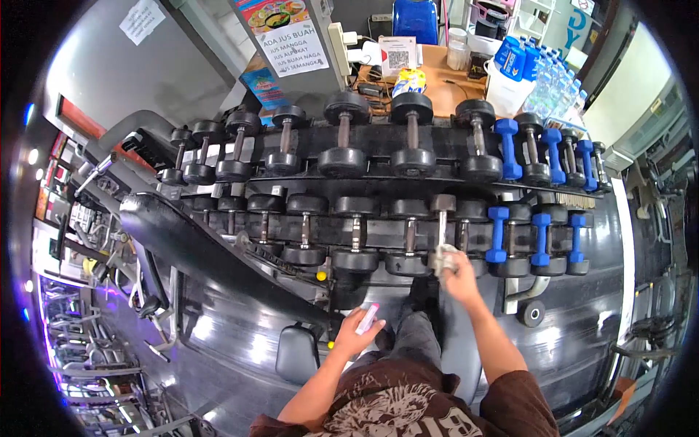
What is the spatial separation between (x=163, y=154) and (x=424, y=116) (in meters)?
1.947

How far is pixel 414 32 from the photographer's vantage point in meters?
1.647

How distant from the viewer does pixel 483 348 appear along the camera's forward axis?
36.5cm

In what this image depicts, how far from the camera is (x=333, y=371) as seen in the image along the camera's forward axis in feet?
1.320

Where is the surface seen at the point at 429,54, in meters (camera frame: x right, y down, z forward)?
(0.360, -0.858, 0.890)

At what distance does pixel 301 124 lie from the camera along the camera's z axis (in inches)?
29.46

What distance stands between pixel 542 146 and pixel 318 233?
1068mm

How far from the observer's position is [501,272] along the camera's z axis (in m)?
0.733

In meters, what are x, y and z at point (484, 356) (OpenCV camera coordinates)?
(0.268, 0.293, 0.364)

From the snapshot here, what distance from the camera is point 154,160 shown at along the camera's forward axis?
1276 mm

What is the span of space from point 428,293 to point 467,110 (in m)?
1.018

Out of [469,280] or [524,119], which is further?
[524,119]

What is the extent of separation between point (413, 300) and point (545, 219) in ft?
2.976

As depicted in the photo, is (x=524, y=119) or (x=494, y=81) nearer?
(x=524, y=119)

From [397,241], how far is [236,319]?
1443mm

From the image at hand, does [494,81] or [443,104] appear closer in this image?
[494,81]

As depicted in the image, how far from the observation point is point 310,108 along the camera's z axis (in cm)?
91.7

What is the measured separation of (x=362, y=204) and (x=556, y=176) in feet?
2.416

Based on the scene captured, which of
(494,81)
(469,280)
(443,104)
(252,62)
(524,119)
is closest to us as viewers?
(469,280)

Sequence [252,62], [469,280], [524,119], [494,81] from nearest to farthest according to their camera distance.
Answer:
[469,280] < [524,119] < [494,81] < [252,62]

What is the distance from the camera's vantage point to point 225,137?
0.848 meters

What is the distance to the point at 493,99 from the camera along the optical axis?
2.197 feet

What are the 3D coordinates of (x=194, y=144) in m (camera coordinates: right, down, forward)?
(-0.838, -0.385, 0.865)
